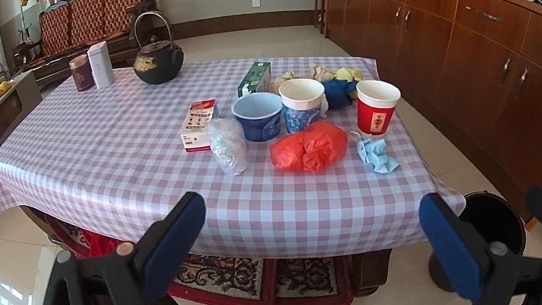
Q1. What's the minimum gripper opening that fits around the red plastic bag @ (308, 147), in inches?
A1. About 2.5 inches

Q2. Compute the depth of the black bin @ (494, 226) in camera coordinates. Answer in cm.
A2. About 56.6 centimetres

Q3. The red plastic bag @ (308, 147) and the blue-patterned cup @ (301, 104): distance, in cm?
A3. About 6.4 centimetres

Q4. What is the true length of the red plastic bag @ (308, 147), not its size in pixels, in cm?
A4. About 11.0 centimetres

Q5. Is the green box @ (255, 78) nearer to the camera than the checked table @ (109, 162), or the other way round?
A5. The checked table

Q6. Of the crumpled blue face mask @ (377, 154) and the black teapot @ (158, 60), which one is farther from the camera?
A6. The black teapot

